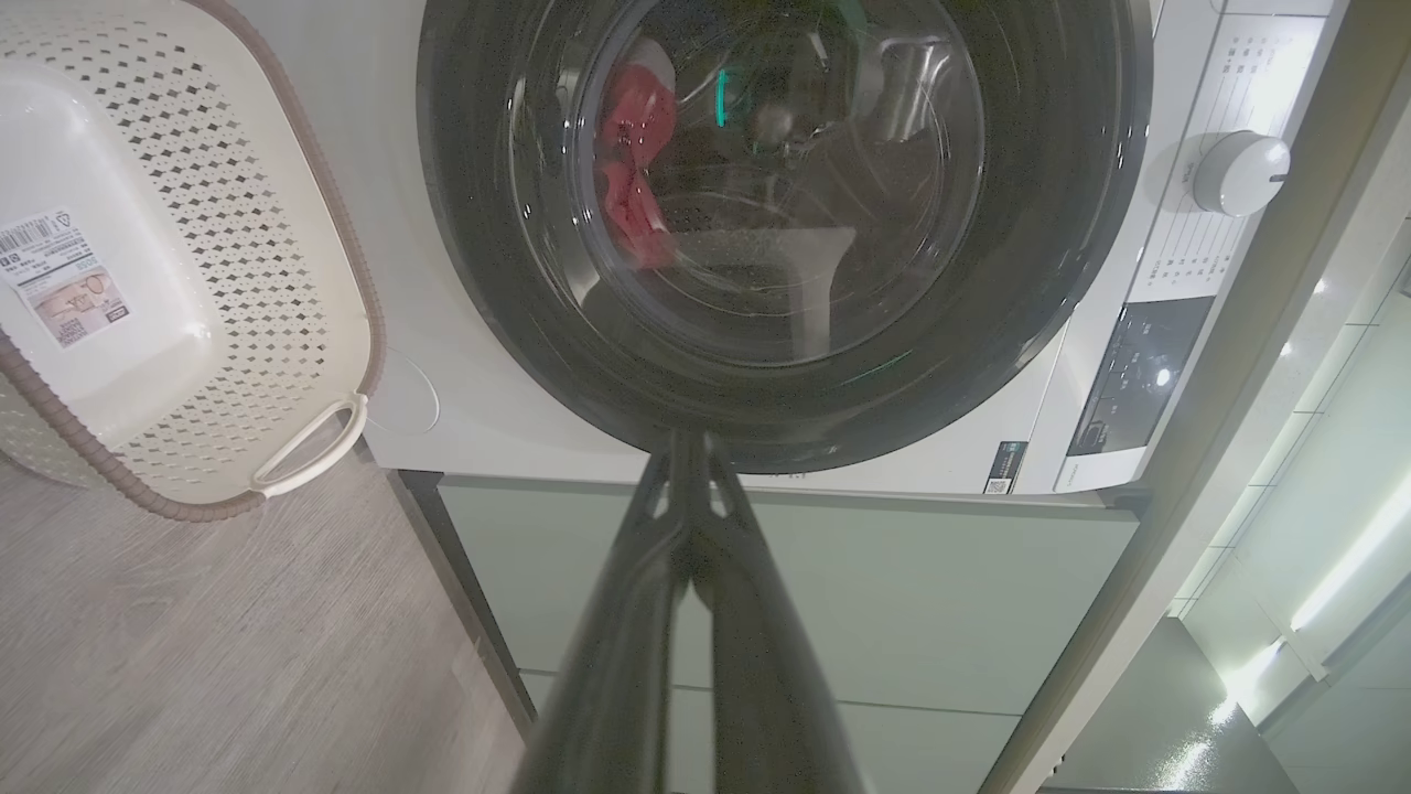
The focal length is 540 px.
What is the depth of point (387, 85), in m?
0.412
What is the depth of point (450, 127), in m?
0.389
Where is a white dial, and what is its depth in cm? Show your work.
Pixel: (1235, 172)
Edges: (1228, 216), (1250, 130)
Size in pixels = √((1250 - 1228)² + (216 - 130)²) = 89 px
Actual size ≈ 5.7 cm
Depth = focal length · actual size / size in pixels = 540 · 5.7 / 89 = 34.6 cm
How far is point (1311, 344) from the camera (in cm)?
41.4
